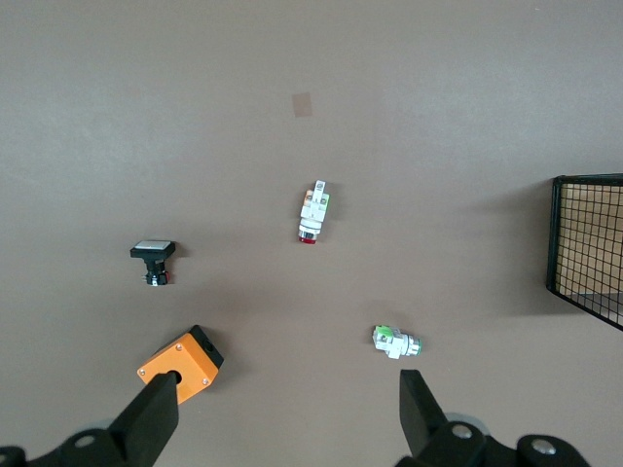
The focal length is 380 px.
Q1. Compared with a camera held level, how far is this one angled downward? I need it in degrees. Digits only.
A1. 80

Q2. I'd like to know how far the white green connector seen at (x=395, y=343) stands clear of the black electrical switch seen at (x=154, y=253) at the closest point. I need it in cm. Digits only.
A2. 29.4

